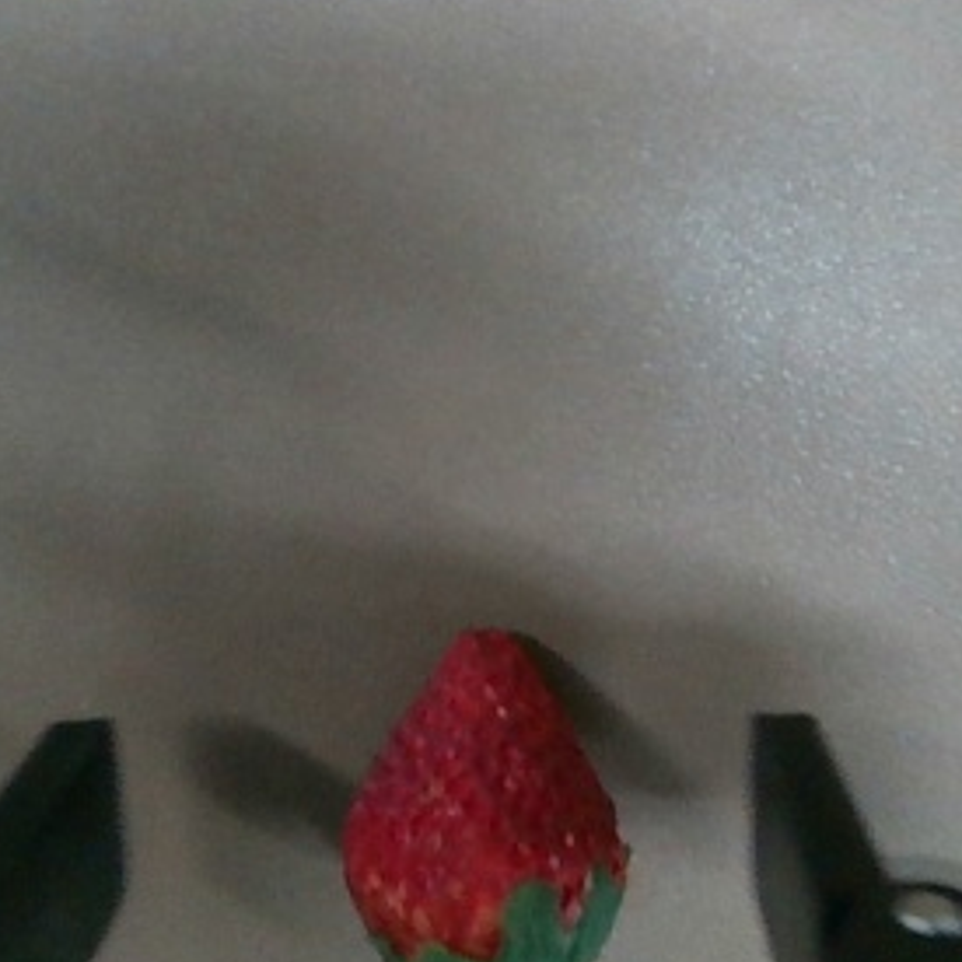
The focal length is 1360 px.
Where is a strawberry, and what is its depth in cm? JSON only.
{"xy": [484, 823], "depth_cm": 14.3}
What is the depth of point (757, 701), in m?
0.168
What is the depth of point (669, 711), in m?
0.167
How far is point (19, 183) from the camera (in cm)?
15.8
